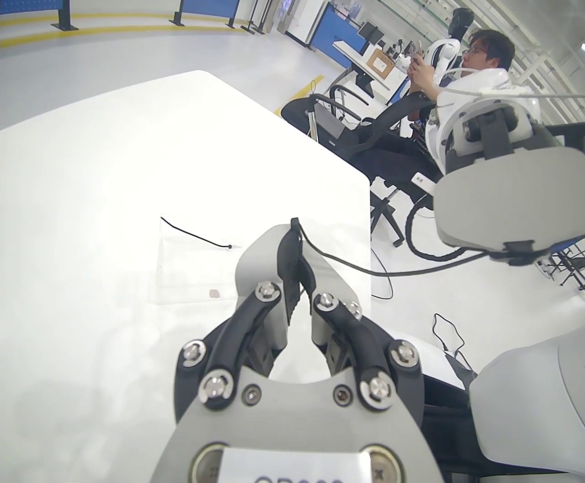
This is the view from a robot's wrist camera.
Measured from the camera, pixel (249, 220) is 35.9 centimeters away.
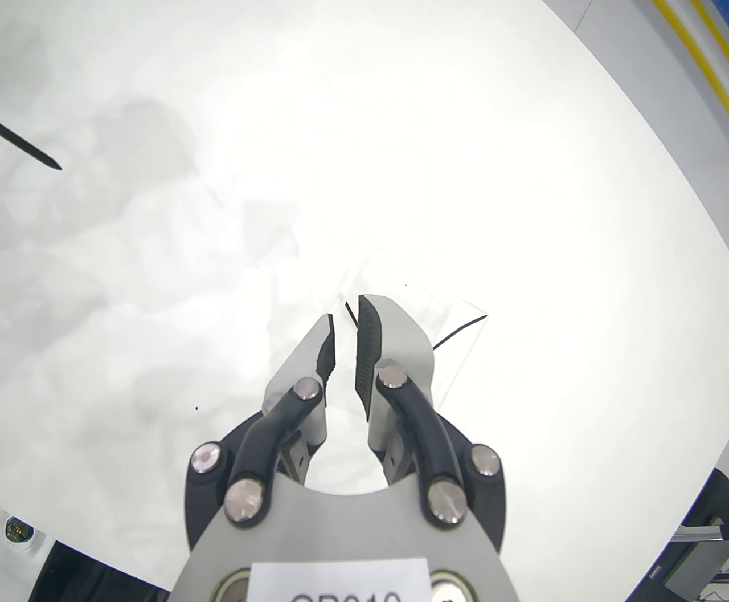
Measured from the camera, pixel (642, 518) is 29.5 centimeters away.
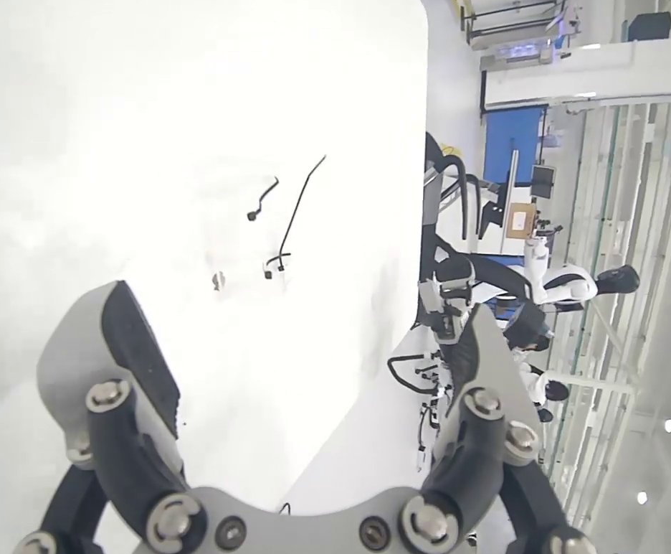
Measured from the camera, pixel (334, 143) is 36.1 centimeters away.
